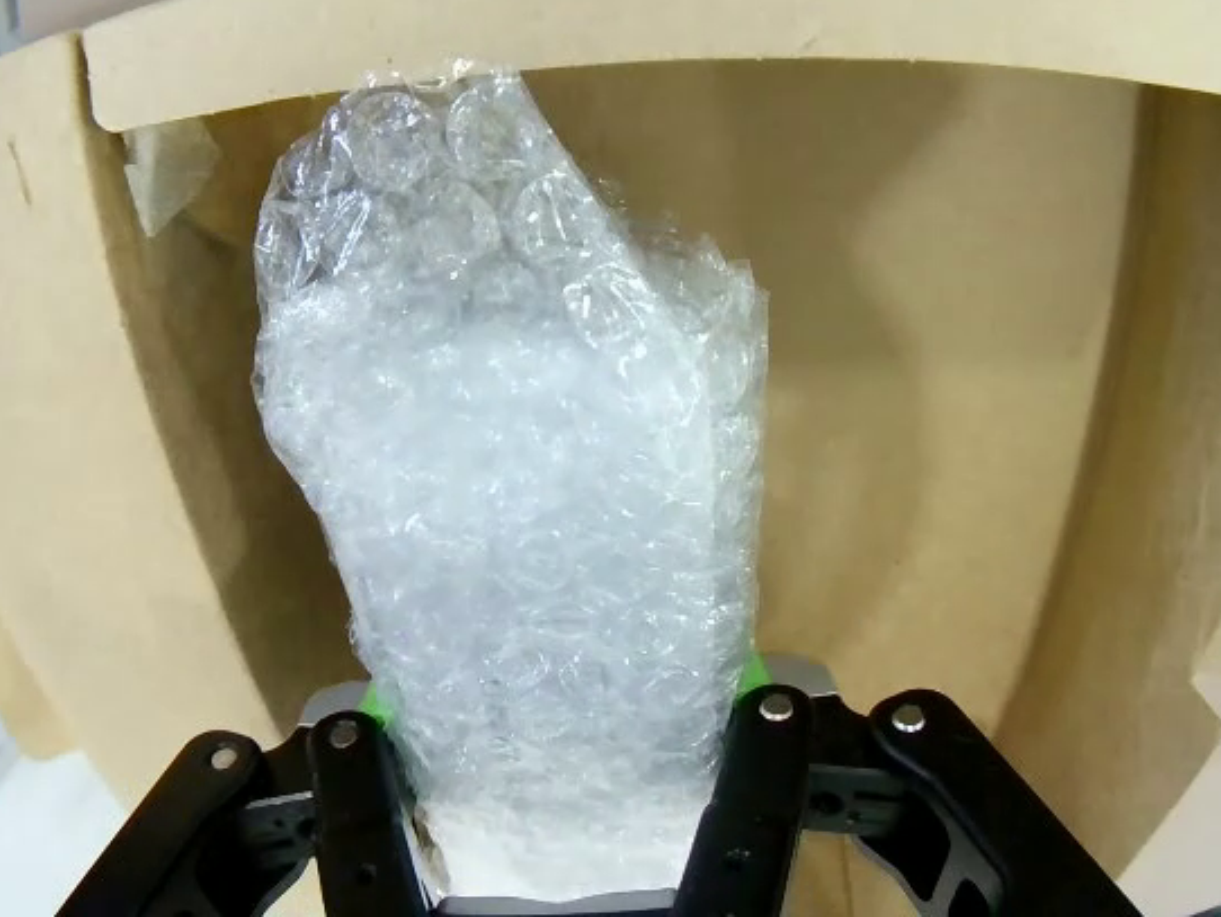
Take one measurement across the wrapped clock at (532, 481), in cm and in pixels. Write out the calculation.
Real size ≈ 5.8 cm
Edge pixels: (292, 477), (762, 485)
Apparent size = sqrt((762 - 292)^2 + (485 - 477)^2) = 470 px
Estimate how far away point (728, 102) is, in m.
0.16
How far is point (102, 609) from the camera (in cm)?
13.7
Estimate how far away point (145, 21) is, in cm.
7.8
